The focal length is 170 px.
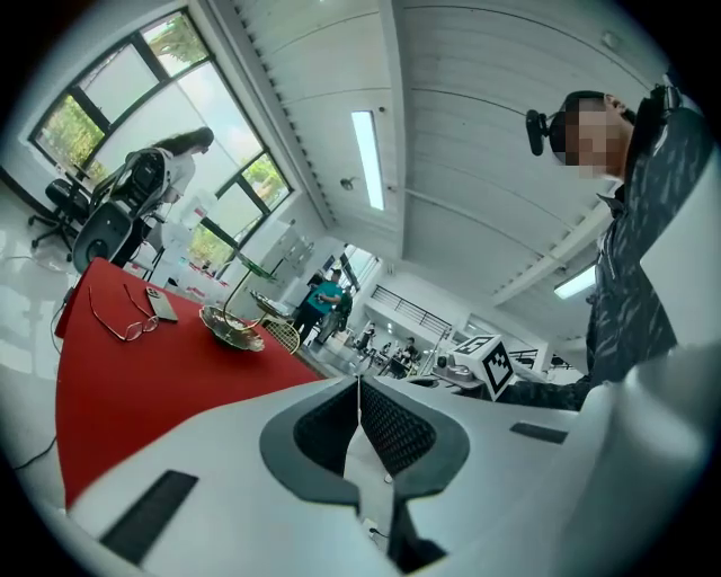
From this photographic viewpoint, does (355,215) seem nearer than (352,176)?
No

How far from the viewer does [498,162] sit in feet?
3.637

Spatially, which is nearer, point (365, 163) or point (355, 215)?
point (365, 163)

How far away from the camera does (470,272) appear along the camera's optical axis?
2680mm

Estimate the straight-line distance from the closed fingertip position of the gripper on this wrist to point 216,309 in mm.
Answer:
697

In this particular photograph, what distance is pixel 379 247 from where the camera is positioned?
3500 millimetres

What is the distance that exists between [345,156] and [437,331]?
172.71 inches

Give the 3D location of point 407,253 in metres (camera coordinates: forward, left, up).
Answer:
(3.341, -0.963, 0.750)

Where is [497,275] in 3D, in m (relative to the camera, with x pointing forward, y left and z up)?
(2.329, -2.240, 0.235)

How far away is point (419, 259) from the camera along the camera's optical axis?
10.762 ft

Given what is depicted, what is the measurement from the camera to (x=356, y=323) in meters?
4.665

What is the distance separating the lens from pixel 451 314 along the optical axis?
4340 millimetres

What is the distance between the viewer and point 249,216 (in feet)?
8.555

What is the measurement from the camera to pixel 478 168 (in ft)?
4.229

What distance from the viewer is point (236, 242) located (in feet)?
8.463

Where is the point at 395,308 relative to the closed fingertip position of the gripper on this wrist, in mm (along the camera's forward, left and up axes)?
(4555, -1001, -459)

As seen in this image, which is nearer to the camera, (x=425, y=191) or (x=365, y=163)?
(x=365, y=163)

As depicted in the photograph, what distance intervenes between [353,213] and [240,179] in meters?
2.124

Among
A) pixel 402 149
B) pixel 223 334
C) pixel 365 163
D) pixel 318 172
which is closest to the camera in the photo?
pixel 223 334

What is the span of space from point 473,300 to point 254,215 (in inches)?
170.16

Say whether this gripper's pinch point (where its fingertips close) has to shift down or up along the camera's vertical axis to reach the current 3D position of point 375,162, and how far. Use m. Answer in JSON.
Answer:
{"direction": "up", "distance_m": 1.387}

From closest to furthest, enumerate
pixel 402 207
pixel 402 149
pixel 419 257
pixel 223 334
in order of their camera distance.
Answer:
pixel 223 334
pixel 402 149
pixel 402 207
pixel 419 257

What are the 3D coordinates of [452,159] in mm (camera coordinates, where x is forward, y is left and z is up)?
(1373, -953, 1347)

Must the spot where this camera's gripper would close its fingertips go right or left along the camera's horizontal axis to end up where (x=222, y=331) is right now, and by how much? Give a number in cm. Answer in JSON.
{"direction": "left", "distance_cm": 47.7}

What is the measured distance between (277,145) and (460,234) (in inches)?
121.67

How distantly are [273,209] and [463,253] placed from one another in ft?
11.296

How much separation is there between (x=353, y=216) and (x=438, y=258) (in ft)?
6.247
